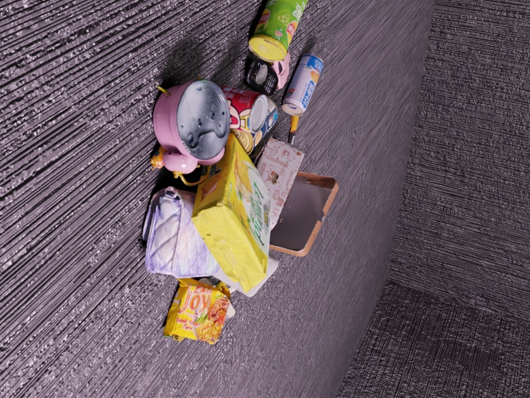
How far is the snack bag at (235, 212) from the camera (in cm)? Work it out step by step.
Opposite edges: (231, 133), (245, 293)
Real size ≈ 25.9 cm
Size in pixels = √((245 - 231)² + (293 - 133)²) = 161 px
Focal length ≈ 630 px
Distance from the camera = focal length × real size / size in pixels = 630 × 25.9 / 161 = 101.3 cm
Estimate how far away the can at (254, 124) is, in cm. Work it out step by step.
Opposite edges: (249, 92), (249, 154)
Real size ≈ 11.1 cm
Size in pixels = 154 - 92 = 62 px
Distance from the camera = focal length × real size / size in pixels = 630 × 11.1 / 62 = 112.8 cm
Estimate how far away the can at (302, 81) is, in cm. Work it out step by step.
Opposite edges: (315, 55), (290, 114)
Real size ≈ 14.3 cm
Size in pixels = √((315 - 290)² + (114 - 55)²) = 64 px
Distance from the camera = focal length × real size / size in pixels = 630 × 14.3 / 64 = 140.8 cm
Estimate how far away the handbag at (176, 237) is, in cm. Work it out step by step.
Opposite edges: (181, 190), (181, 277)
Real size ≈ 14.1 cm
Size in pixels = 277 - 190 = 87 px
Distance from the camera = focal length × real size / size in pixels = 630 × 14.1 / 87 = 102.1 cm
